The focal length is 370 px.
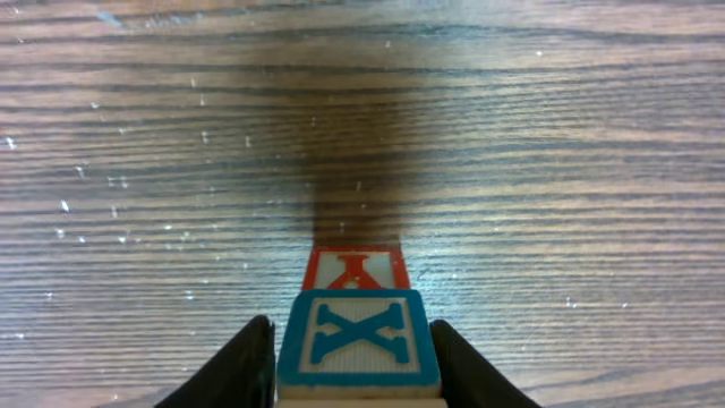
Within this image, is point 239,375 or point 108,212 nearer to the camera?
point 239,375

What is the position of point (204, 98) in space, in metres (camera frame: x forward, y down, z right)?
(0.105, -0.030, -0.044)

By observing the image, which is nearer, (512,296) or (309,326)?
(309,326)

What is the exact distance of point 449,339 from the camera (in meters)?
0.08

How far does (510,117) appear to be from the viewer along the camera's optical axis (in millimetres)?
106

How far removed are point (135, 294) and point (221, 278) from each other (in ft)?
0.11

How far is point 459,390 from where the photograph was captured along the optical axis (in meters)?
0.07

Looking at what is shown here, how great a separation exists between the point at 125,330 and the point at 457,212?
12.8cm

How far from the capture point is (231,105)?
106mm

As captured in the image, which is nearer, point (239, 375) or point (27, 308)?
point (239, 375)

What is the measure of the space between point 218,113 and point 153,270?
6.1 cm

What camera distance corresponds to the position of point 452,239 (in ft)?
0.40

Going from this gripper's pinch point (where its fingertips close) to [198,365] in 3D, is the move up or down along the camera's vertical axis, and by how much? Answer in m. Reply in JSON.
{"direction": "down", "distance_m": 0.029}

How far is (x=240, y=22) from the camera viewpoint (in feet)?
0.32

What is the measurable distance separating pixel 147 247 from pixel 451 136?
4.15 inches

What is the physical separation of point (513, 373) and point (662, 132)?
0.10m

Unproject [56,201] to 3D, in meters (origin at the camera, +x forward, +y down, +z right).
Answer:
(0.117, 0.000, -0.098)

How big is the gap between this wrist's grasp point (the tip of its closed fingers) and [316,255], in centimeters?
3.1

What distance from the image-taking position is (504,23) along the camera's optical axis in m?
0.10

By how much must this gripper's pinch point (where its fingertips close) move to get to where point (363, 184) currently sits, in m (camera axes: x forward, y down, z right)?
(0.019, -0.040, 0.001)

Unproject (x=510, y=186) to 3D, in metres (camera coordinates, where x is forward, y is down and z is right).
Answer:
(0.114, -0.005, 0.047)

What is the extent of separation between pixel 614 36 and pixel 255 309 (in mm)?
139

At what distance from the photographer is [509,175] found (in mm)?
113

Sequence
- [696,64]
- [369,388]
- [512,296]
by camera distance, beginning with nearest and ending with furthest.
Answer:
[369,388] → [696,64] → [512,296]

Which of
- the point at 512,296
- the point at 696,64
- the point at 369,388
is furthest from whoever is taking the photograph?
the point at 512,296

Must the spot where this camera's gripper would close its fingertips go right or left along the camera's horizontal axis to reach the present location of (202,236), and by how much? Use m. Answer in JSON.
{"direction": "left", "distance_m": 0.052}

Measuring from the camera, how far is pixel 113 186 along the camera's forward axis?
115mm
